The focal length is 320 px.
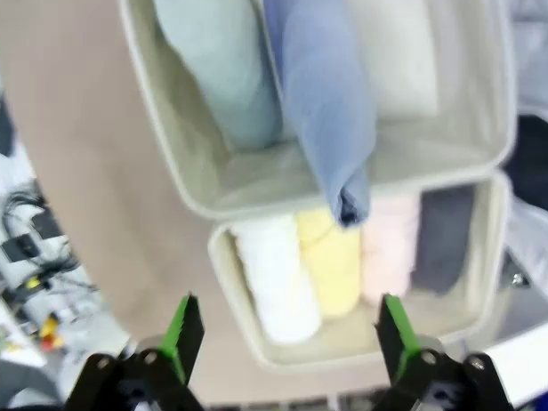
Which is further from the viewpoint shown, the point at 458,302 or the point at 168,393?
the point at 458,302

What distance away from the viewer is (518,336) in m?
0.606

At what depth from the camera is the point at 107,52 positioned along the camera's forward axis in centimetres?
31.5

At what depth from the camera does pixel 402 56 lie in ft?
1.020

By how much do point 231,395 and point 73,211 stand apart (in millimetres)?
536

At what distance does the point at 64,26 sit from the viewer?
294mm

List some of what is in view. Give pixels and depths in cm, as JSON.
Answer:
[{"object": "blue cone", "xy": [320, 96], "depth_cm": 20.6}]

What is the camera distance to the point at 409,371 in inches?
3.26

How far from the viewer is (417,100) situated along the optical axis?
333mm

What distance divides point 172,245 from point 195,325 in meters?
0.339

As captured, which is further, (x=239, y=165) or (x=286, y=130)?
(x=286, y=130)

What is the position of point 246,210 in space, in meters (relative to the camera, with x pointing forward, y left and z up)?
(0.252, 0.021, -0.004)

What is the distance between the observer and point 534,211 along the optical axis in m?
0.333

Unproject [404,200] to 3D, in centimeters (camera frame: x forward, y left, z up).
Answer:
(31.0, -13.2, 0.5)

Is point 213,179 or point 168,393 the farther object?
point 213,179

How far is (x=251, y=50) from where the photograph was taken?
0.234m

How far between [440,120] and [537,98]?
13.6cm

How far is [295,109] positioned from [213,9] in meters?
0.092
